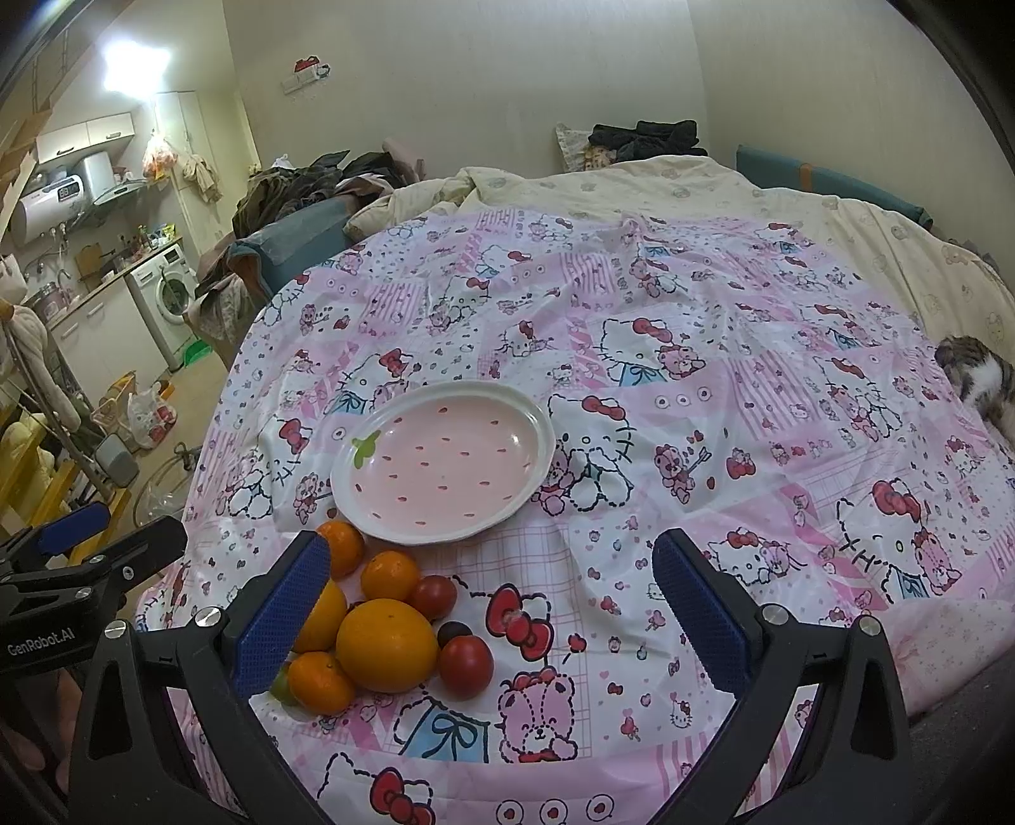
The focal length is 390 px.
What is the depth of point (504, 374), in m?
0.440
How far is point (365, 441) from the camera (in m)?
0.372
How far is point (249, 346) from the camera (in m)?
0.499
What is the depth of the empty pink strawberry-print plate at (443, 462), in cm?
33.4
